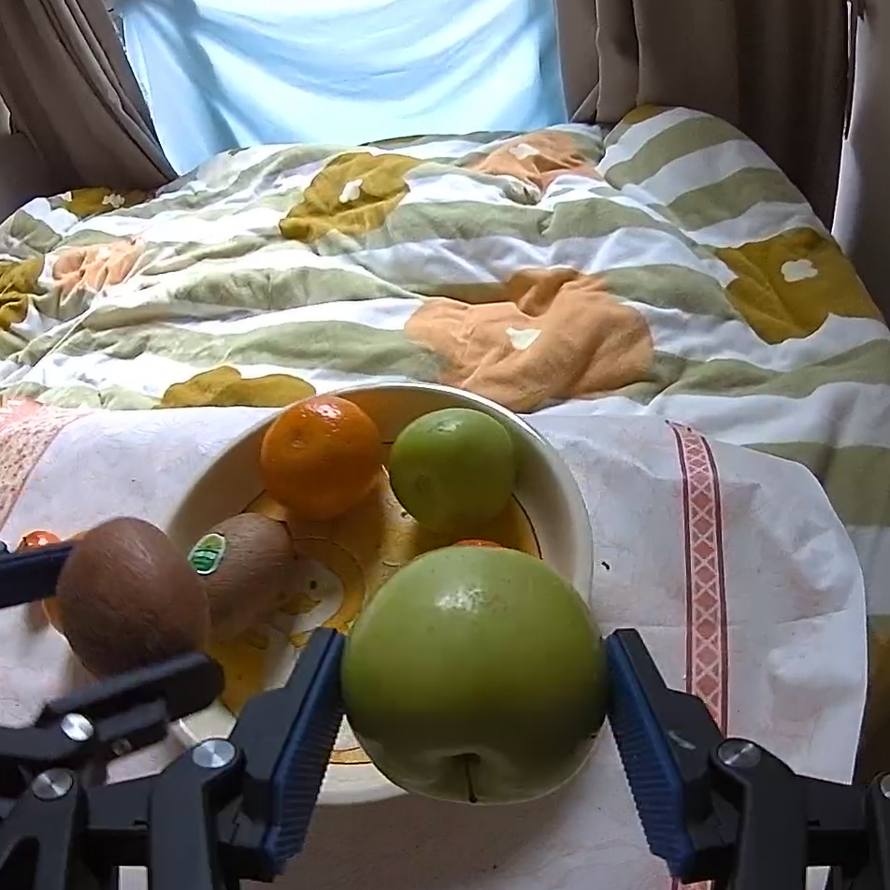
**Question:** For my lab report, what is the width of the green apple at pixel <473, 669>?
**Answer:** 0.049 m.

**Question:** what depth is the light blue cloth at pixel <416, 24> at
**Answer:** 1.008 m.

